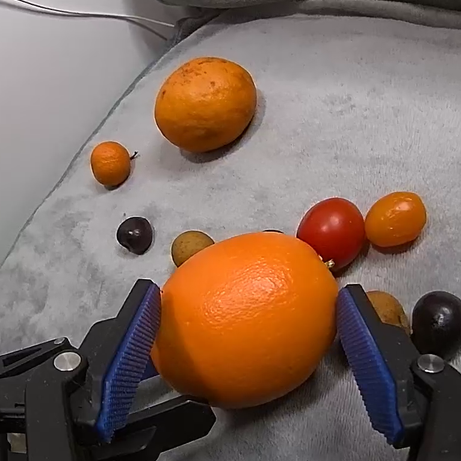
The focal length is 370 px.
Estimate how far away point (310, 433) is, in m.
0.13
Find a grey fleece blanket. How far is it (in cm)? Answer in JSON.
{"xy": [453, 141], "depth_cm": 17.1}
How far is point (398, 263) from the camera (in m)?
0.15
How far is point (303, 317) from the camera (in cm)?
11.2
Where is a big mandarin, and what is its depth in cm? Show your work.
Location: (206, 103)
Edges: (175, 146), (236, 63)
Apparent size = sqrt((236 - 175)**2 + (146 - 63)**2) = 103 px
Actual size ~ 6.9 cm
Distance from the camera = focal length * actual size / apparent size = 370 * 6.9 / 103 = 24.8 cm
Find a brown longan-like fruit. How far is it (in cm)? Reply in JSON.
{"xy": [390, 307], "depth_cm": 12.7}
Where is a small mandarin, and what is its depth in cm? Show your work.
Location: (110, 163)
Edges: (96, 180), (124, 146)
Apparent size = sqrt((124 - 96)**2 + (180 - 146)**2) = 44 px
Actual size ~ 3.7 cm
Distance from the camera = focal length * actual size / apparent size = 370 * 3.7 / 44 = 31.1 cm
